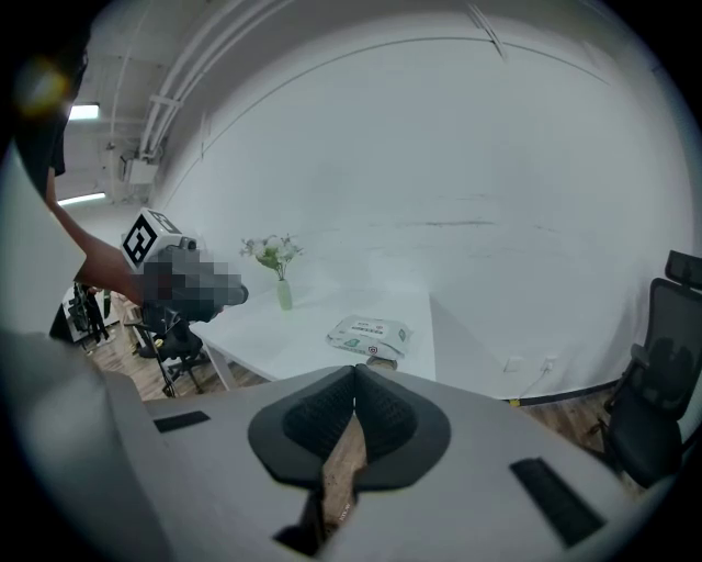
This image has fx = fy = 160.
Estimate how far from the lens the spot at pixel [440, 178] is.
Options: 97.2 centimetres | 62.2 centimetres | 152.1 centimetres | 39.8 centimetres
62.2 centimetres
What's the depth to the spot at pixel [421, 244]?
Options: 270.1 centimetres | 73.1 centimetres | 140.5 centimetres
73.1 centimetres
Quick one: depth of the spot at pixel [468, 154]?
Options: 54.2 centimetres | 25.7 centimetres | 37.3 centimetres
54.2 centimetres
the depth at the spot at pixel [240, 265]?
Options: 179.4 centimetres | 362.4 centimetres | 255.0 centimetres | 126.2 centimetres
126.2 centimetres
